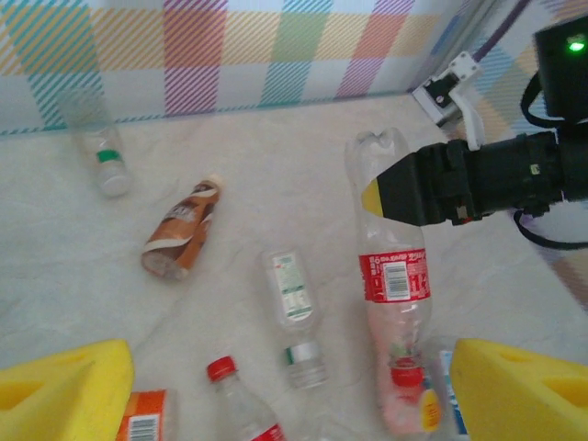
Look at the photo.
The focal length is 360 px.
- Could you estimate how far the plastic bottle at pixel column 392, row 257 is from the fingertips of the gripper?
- 25.2 cm
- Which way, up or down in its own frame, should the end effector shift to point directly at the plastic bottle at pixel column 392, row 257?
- down
